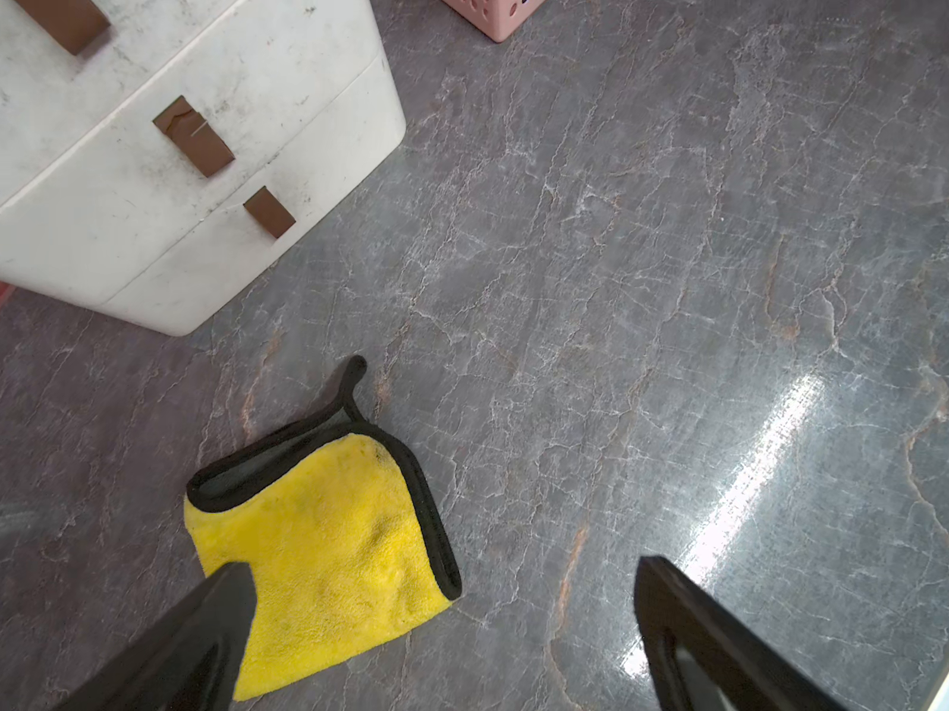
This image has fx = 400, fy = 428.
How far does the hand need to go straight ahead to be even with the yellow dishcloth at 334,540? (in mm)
I'd say 125 mm.

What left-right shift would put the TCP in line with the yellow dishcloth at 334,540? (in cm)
That's 7.5 cm left.

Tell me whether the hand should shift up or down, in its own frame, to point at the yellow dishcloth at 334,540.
Move the gripper down.

